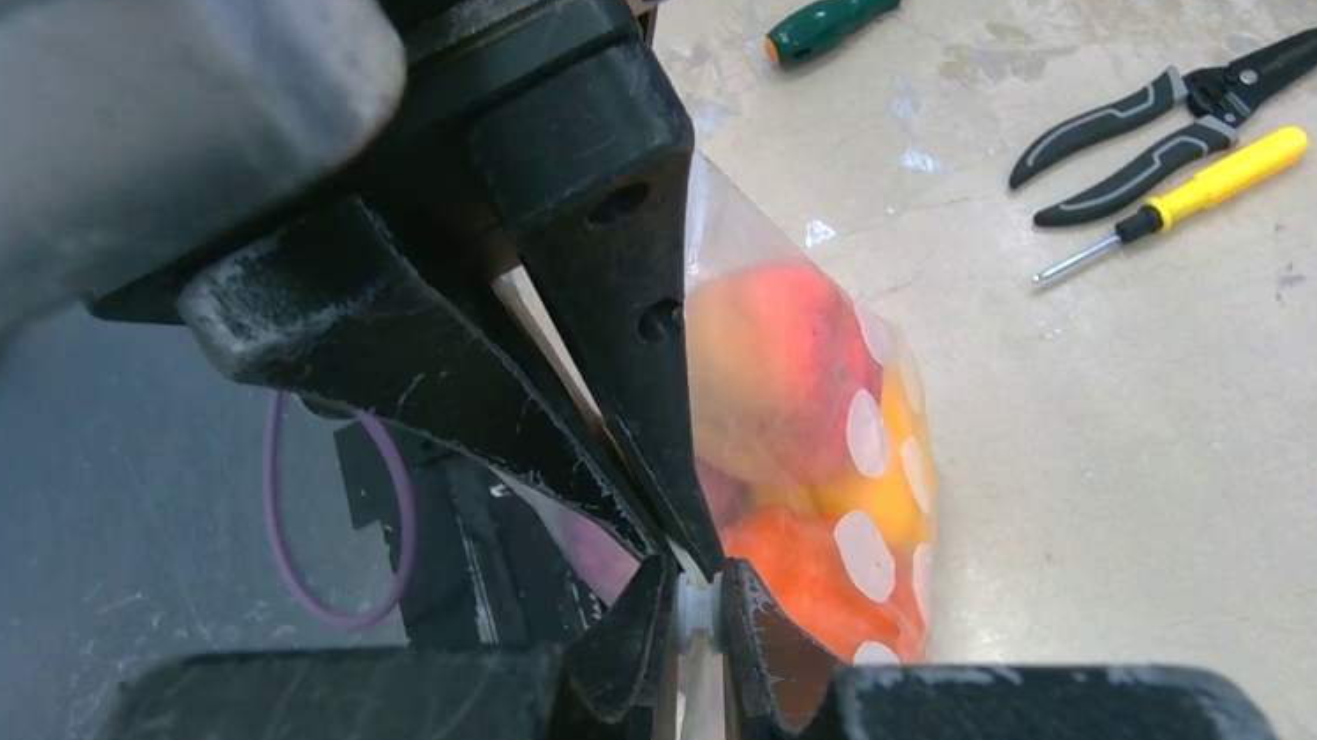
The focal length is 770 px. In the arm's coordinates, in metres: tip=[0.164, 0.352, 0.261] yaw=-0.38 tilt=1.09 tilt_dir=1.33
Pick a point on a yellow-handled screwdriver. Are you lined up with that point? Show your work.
Yellow-handled screwdriver: at (1268, 155)
Spot straight below the gripper: (828, 619)
Error right in the picture ≈ 0.230 m
Error up in the picture ≈ 0.212 m
Picture right, in the arm's axes = (cos(yaw), sin(yaw)) = (cos(-0.38), sin(-0.38)) = (0.929, -0.371)
Picture up, in the arm's axes = (-sin(yaw), cos(yaw)) = (0.371, 0.929)
Move = error right × picture right + error up × picture up = 0.230 × (0.929, -0.371) + 0.212 × (0.371, 0.929) = (0.292, 0.112) m
New position = tip + move = (0.164, 0.352) + (0.292, 0.112) = (0.456, 0.464) m
Distance to move = √(0.292² + 0.112²) = 0.313 m
Lined up (within 0.02 m)? 0.313 ≥ 0.02, so no
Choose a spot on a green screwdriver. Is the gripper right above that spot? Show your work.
Green screwdriver: at (833, 18)
Spot straight below the gripper: (828, 619)
Error right in the picture ≈ 0.024 m
Error up in the picture ≈ 0.340 m
Picture right, in the arm's axes = (cos(yaw), sin(yaw)) = (cos(-0.38), sin(-0.38)) = (0.929, -0.371)
Picture up, in the arm's axes = (-sin(yaw), cos(yaw)) = (0.371, 0.929)
Move = error right × picture right + error up × picture up = 0.024 × (0.929, -0.371) + 0.340 × (0.371, 0.929) = (0.148, 0.307) m
New position = tip + move = (0.164, 0.352) + (0.148, 0.307) = (0.312, 0.659) m
Distance to move = √(0.148² + 0.307²) = 0.341 m
Lined up (within 0.02 m)? 0.341 ≥ 0.02, so no
